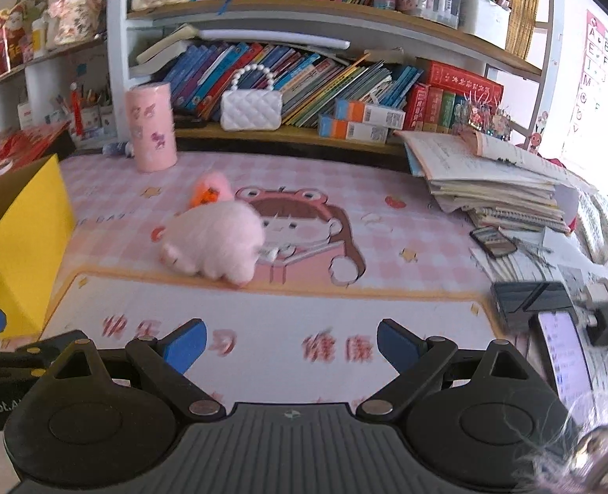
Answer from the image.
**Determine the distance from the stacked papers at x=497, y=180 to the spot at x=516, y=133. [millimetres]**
Close to 366 mm.

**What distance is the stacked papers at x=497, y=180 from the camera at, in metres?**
Approximately 0.387 m.

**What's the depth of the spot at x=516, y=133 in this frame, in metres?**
About 0.576 m from the camera.

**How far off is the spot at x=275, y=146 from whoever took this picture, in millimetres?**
I'd say 598 mm.

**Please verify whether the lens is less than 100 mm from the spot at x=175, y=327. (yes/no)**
no

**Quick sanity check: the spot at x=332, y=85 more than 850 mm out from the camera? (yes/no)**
no

